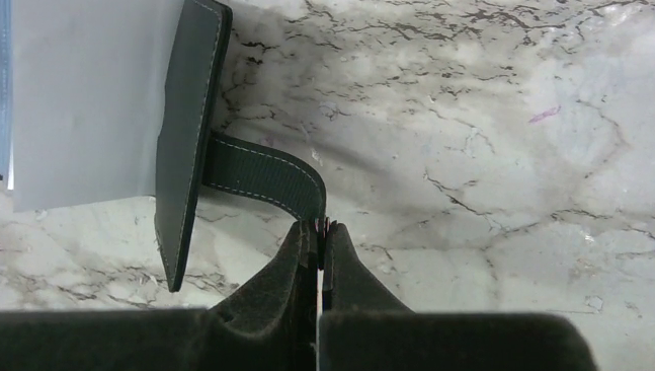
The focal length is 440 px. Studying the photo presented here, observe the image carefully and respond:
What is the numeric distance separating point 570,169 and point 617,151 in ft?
0.052

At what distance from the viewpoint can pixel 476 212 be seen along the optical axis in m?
0.173

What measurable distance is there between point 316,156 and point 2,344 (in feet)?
0.526

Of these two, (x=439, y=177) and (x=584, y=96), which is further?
(x=439, y=177)

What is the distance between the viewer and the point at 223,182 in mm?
187

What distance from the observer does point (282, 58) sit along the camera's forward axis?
0.600ft

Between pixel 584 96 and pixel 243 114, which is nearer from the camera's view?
pixel 584 96

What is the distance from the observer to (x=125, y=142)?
0.624ft

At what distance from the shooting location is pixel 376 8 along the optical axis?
0.539ft

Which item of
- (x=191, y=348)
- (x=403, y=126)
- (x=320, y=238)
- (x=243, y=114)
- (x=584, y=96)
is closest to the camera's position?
(x=191, y=348)

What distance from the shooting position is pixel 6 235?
280 millimetres

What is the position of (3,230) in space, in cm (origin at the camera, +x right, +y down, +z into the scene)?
(-20.4, 2.8, 28.0)

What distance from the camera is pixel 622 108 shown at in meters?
0.146

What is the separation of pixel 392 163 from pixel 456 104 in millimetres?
34

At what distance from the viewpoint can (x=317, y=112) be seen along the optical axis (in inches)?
7.27

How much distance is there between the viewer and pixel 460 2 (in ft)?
0.505

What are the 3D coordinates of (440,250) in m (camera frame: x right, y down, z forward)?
(0.048, 0.027, 0.183)

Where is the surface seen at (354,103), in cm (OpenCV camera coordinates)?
(1.1, -3.3, 17.8)

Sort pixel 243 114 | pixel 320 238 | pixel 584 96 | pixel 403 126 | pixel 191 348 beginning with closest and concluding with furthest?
pixel 191 348 < pixel 320 238 < pixel 584 96 < pixel 403 126 < pixel 243 114

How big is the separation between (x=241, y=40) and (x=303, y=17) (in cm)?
3.0

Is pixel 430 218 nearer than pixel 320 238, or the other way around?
pixel 320 238

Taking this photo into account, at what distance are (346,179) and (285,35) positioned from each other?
0.065 metres

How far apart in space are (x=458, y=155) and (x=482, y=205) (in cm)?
2.2
